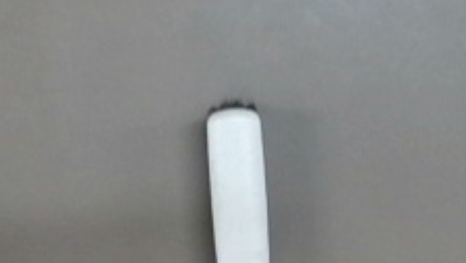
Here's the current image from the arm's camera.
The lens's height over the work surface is 608 millimetres.
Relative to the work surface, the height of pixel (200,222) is 0 millimetres.
